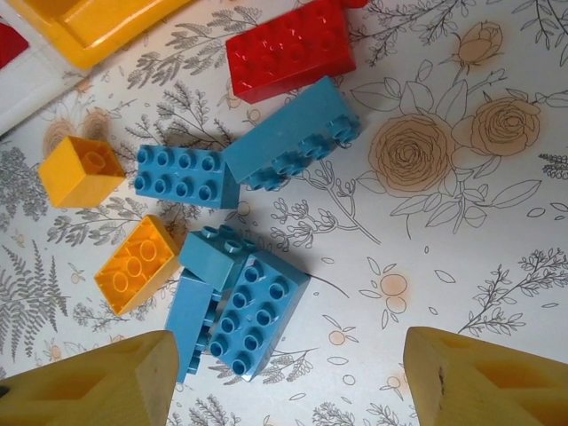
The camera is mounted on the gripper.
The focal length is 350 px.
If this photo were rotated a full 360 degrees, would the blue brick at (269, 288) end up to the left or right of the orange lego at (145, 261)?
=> right
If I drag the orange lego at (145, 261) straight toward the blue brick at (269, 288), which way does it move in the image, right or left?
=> right
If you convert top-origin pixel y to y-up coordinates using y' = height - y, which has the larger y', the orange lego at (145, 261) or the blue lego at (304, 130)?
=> the blue lego
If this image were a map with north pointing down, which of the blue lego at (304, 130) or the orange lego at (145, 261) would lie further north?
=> the orange lego
